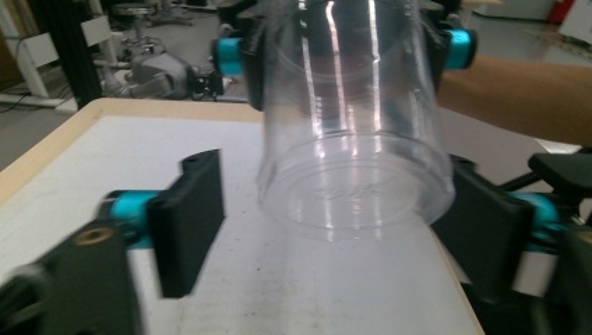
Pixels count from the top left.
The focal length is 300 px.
Input: So how far away from us is pixel (41,247) in this picture? Measure in centimetres. A rough figure will do. Don't use digits.
Output: Thirty-one centimetres.
Input: Quick one: depth of pixel (247,136)? Measure in centimetres. A rough figure will do. Don't use digits.
Output: Fifty-one centimetres.
Input: Pixel (74,16) nearer to the lens than pixel (30,122)?
Output: Yes.
Input: distance pixel (30,122) and pixel (422,237)
Measure in centimetres. A rough figure will do. Don't use digits.
Output: Two hundred thirteen centimetres.
Input: Please estimate how far pixel (81,215) lies from pixel (211,78). Measure in centimetres. A rough figure will do. Don't use digits.
Output: One hundred sixty-six centimetres.
Input: Pixel (422,237) and pixel (211,78): how much farther off is the second one? Measure in centimetres. A rough figure will do. Don't use digits.
Output: One hundred fifty-one centimetres.
Input: Distance from camera to pixel (81,215): does it exceed 20 centimetres?
Output: Yes.
